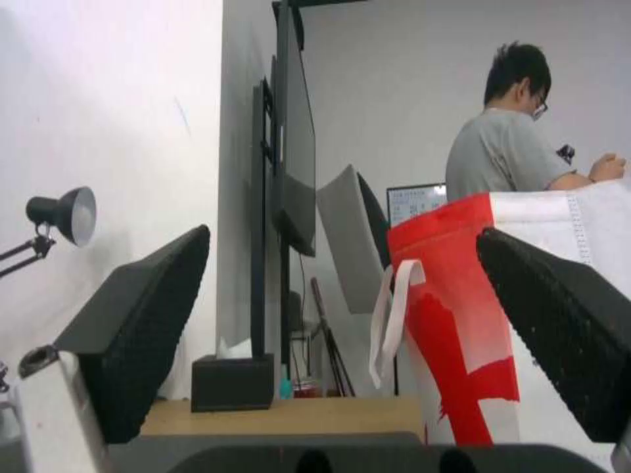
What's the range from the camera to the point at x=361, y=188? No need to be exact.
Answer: Roughly 1.86 meters.
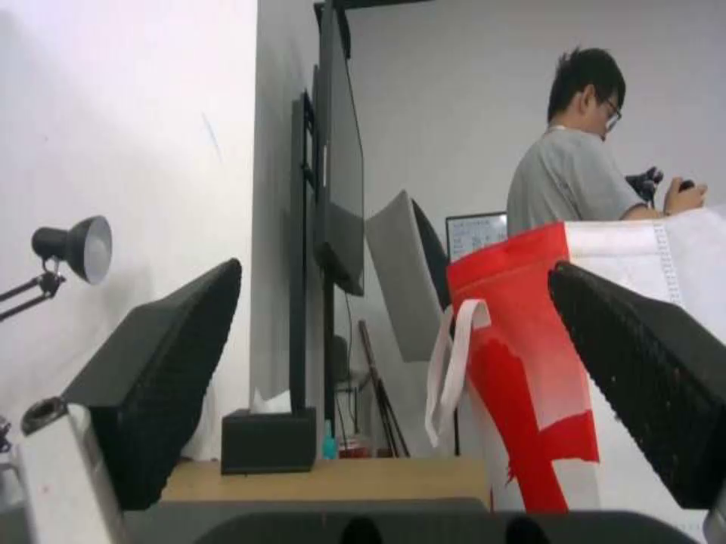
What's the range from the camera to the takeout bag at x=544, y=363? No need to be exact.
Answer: Roughly 0.31 meters.
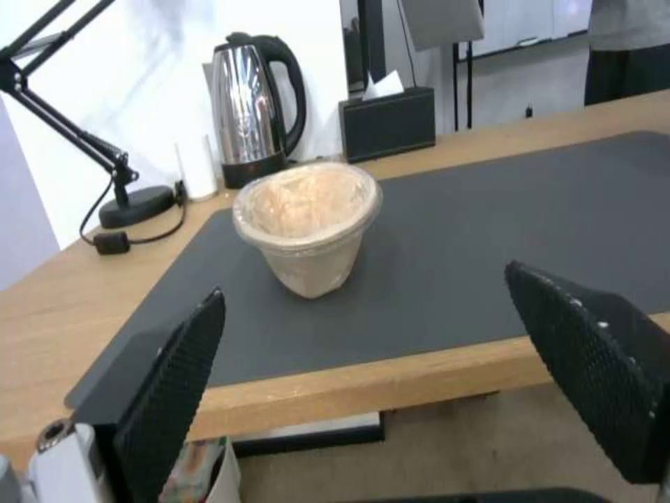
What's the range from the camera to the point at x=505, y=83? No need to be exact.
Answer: Roughly 2.71 meters.
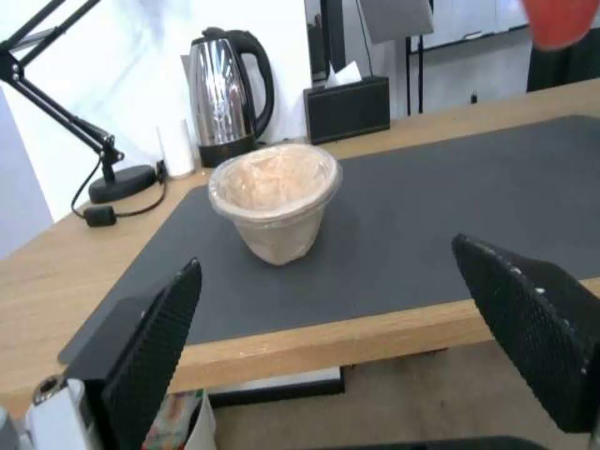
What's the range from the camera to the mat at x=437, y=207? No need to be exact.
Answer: Roughly 0.38 meters.
